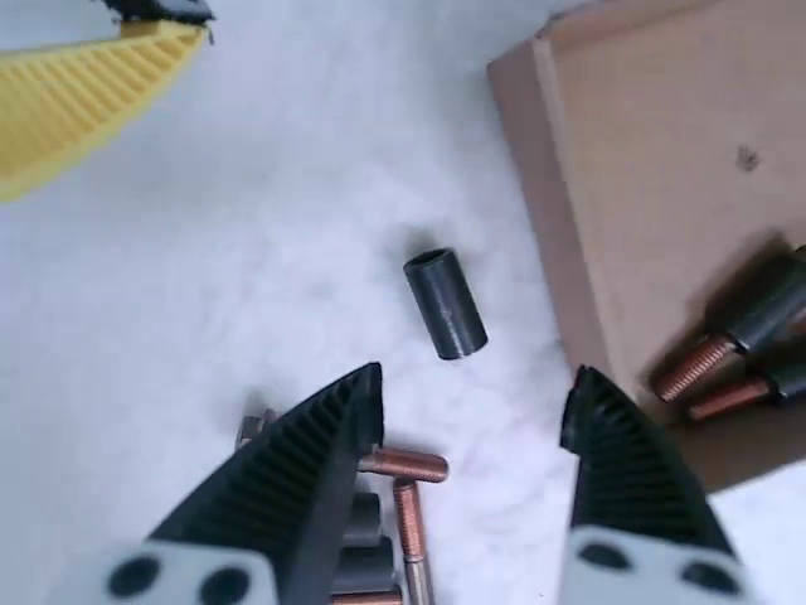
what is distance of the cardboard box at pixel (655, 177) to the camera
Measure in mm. Roughly 198 millimetres.
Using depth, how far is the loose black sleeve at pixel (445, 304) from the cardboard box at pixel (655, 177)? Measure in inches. Roughly 3.5 inches in a straight line.
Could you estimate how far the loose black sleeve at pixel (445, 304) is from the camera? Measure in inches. That's 7.0 inches.
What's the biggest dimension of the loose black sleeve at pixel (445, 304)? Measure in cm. Around 3.6 centimetres long.
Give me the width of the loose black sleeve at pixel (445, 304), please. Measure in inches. My estimate is 0.7 inches.
